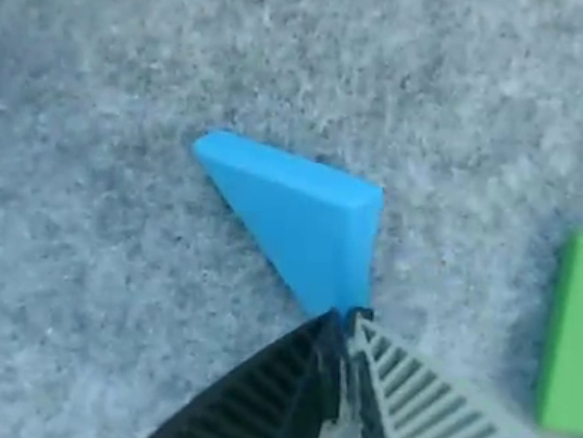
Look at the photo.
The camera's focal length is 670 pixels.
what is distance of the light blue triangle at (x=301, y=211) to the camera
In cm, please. About 11.8 cm from the camera.
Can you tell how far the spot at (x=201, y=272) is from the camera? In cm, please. Approximately 13.3 cm.
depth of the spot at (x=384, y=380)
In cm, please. The camera is 10.2 cm from the spot at (x=384, y=380).
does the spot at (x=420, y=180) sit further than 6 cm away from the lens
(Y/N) Y.
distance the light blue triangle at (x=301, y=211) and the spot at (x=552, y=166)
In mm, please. About 44 mm.
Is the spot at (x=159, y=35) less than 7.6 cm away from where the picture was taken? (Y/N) N.
